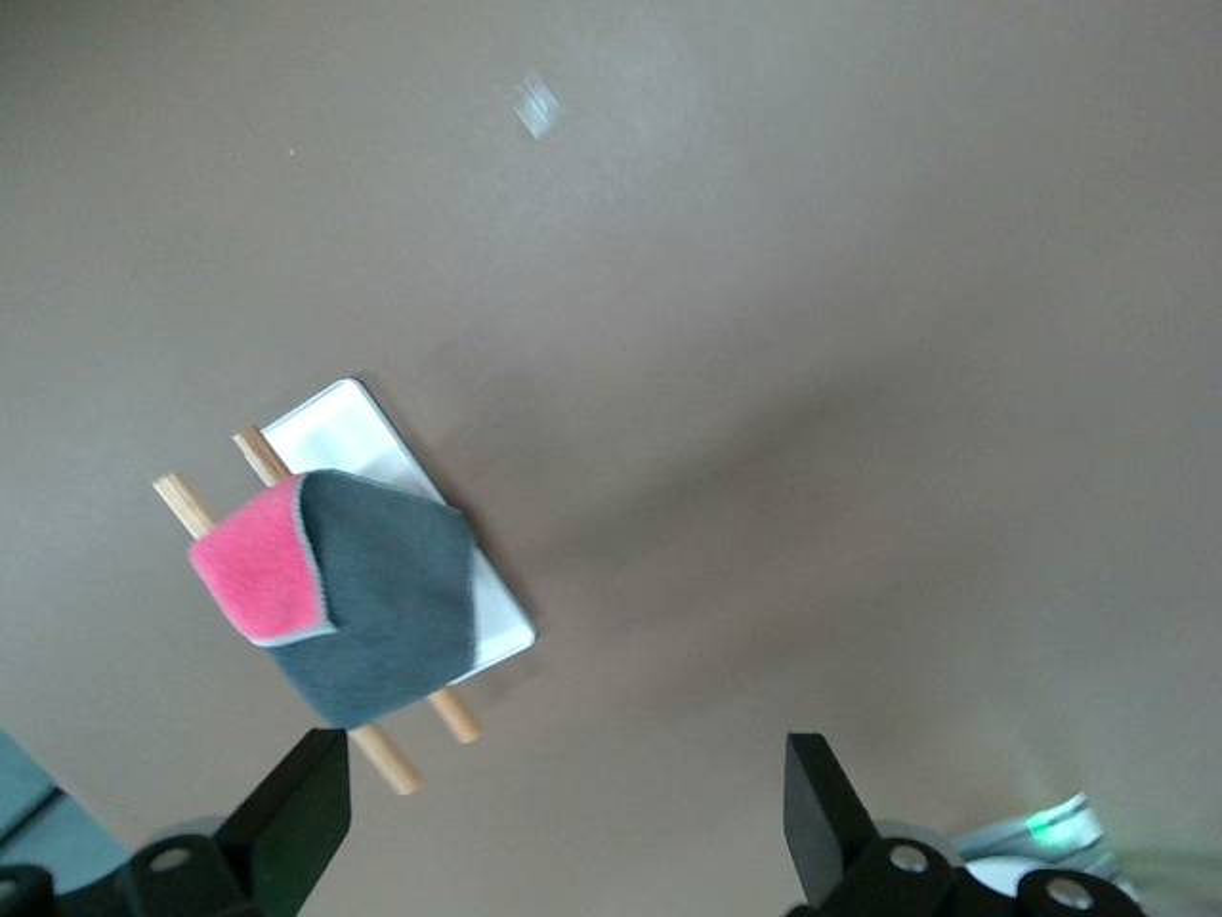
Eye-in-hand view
depth of the pink fabric (cm) = 41.1
width across the pink fabric (cm) = 6.4
measured distance the white tray at x=340, y=430 to the pink fabric at x=252, y=562 (cm) = 14.0
depth at the white tray (cm) = 52.7
